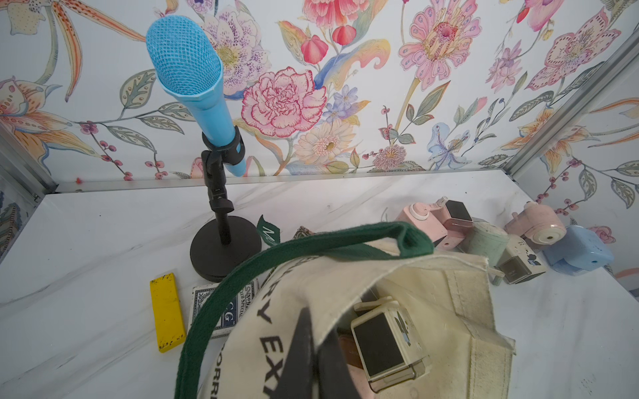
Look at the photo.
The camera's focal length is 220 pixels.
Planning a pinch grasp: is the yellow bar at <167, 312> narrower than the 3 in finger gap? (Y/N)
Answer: Y
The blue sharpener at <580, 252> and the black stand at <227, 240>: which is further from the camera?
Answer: the blue sharpener
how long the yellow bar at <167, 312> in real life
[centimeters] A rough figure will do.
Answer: about 9 cm
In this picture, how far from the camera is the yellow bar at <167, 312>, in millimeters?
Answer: about 298 mm
